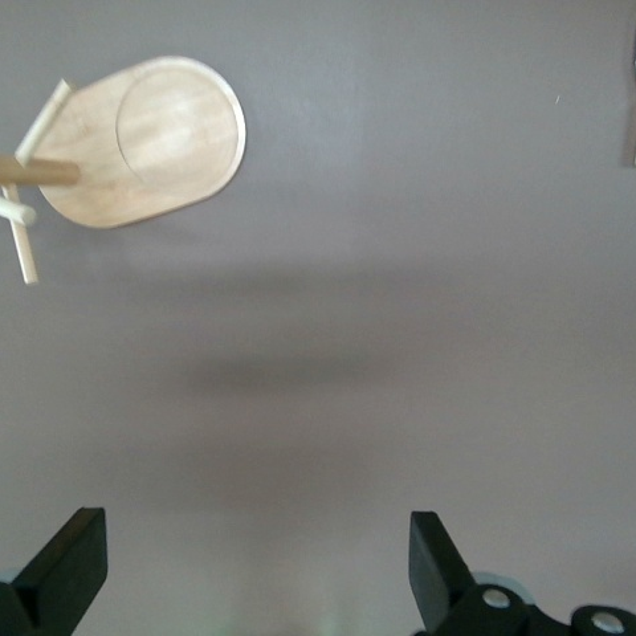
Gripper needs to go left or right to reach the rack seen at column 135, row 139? I'd say left.
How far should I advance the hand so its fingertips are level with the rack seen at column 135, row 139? 36.0 centimetres in the pointing direction.
